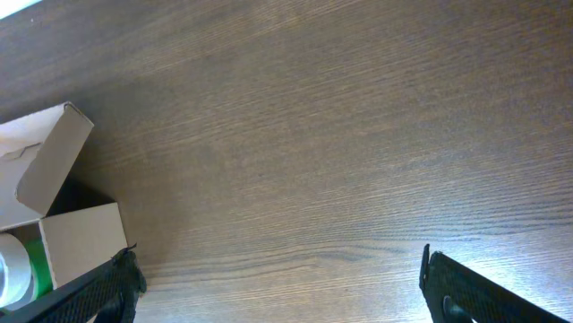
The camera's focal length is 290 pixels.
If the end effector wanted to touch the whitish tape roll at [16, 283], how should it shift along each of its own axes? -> left by 31.9 centimetres, down by 20.4 centimetres and forward by 17.7 centimetres
